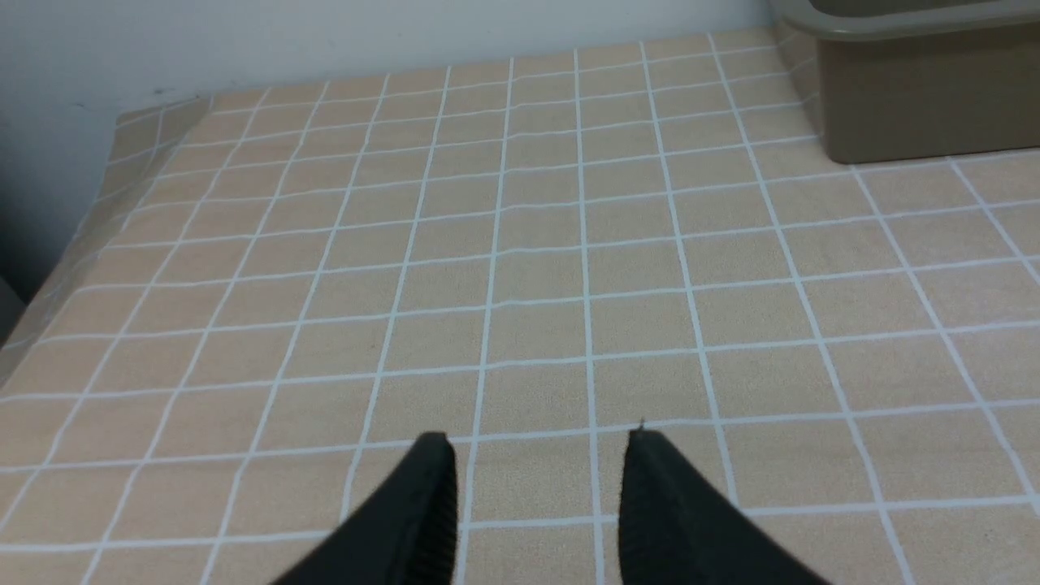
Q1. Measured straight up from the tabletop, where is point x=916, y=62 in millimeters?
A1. 65 mm

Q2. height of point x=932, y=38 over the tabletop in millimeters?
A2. 78 mm

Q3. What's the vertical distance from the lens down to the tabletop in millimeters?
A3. 240 mm

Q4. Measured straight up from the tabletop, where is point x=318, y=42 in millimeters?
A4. 26 mm

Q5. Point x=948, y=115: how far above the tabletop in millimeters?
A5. 31 mm

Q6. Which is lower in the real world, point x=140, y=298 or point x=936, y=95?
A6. point x=140, y=298

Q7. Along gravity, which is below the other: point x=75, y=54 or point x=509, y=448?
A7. point x=509, y=448

